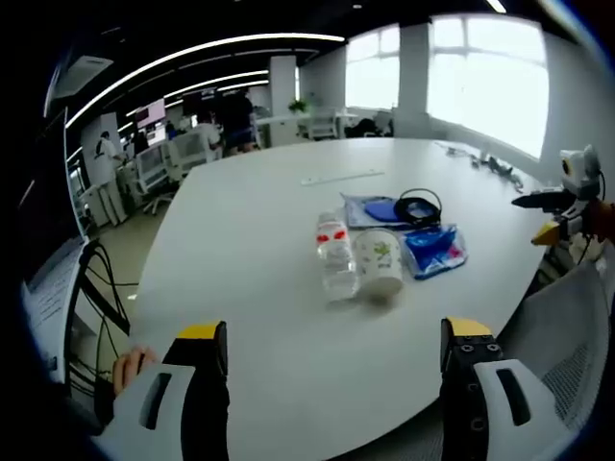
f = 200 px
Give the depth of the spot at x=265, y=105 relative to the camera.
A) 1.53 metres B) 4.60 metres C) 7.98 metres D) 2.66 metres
B

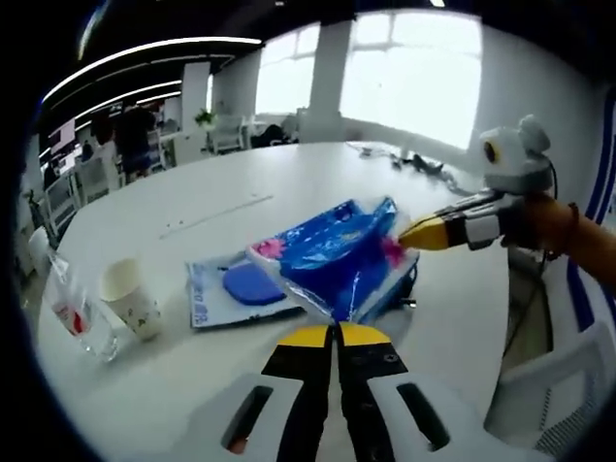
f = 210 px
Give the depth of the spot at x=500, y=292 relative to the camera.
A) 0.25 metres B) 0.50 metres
A

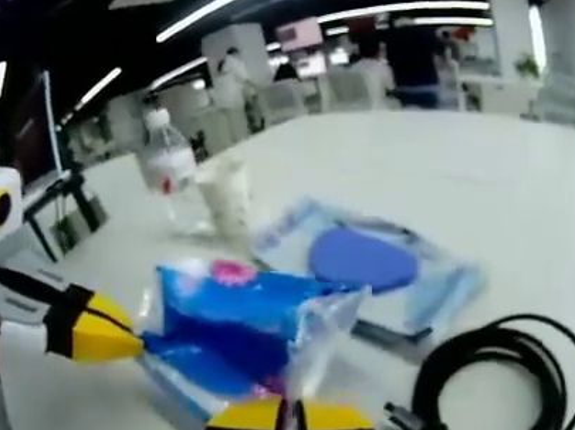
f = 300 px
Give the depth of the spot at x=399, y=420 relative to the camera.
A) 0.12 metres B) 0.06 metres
A

